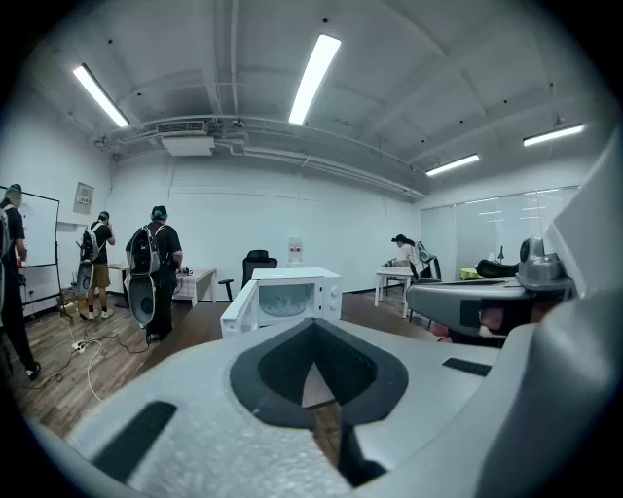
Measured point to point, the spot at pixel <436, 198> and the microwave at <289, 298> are 5.1 metres apart.
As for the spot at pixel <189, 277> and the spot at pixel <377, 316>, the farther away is the spot at pixel <189, 277>.
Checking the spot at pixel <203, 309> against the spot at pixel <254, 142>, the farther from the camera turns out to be the spot at pixel <254, 142>.
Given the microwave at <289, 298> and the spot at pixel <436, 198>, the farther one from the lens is the spot at pixel <436, 198>.
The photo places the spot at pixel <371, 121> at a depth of 2.4 metres.
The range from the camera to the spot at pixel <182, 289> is 1.4 metres.
